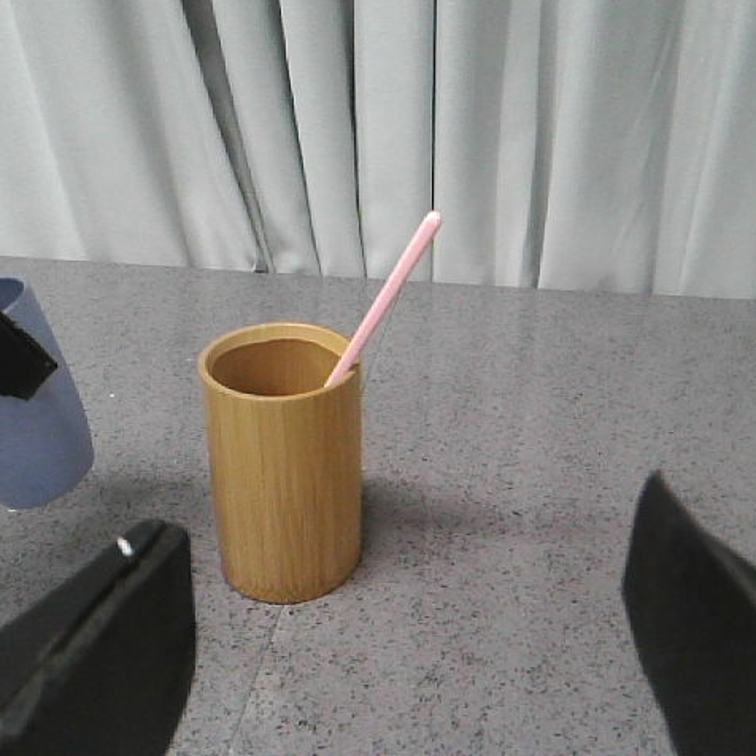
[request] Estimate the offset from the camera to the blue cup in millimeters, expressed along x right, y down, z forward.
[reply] -181, 47, 392
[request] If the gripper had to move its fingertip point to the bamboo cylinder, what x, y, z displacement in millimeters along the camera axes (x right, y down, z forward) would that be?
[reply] -52, 3, 251
